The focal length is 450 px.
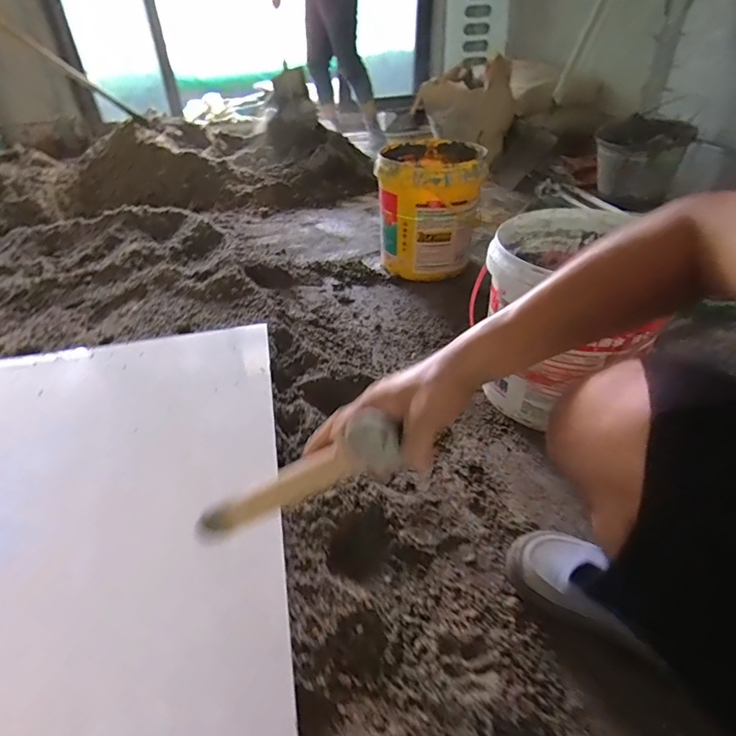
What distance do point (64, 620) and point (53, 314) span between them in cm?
83.7

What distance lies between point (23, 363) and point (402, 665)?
100.4 centimetres

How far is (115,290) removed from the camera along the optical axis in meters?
1.241

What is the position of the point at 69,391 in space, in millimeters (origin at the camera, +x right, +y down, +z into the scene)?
(-593, 46, 862)

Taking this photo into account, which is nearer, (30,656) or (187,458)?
(30,656)

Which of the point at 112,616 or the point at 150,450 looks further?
the point at 150,450

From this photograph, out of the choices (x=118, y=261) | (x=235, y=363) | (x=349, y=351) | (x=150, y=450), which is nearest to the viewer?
(x=150, y=450)

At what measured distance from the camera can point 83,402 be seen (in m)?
0.846

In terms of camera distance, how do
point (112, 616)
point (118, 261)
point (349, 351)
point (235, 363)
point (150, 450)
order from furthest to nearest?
1. point (118, 261)
2. point (349, 351)
3. point (235, 363)
4. point (150, 450)
5. point (112, 616)

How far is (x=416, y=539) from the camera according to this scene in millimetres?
720

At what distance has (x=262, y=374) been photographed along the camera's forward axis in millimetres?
943

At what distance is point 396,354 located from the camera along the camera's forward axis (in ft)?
3.779

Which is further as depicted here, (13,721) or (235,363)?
(235,363)

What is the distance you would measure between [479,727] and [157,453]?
62.9 cm

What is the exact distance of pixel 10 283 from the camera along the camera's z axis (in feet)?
4.150

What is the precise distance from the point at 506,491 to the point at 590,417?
50.7cm

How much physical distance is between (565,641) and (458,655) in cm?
14.5

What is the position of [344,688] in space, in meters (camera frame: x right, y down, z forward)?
(-0.028, 0.366, 0.537)

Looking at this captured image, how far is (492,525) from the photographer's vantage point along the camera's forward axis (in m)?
0.753

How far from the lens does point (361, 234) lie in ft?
5.727

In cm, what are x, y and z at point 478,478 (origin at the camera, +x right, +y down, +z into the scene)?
(19.3, 19.3, 82.9)

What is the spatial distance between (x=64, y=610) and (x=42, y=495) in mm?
189

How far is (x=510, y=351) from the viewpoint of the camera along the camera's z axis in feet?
1.346
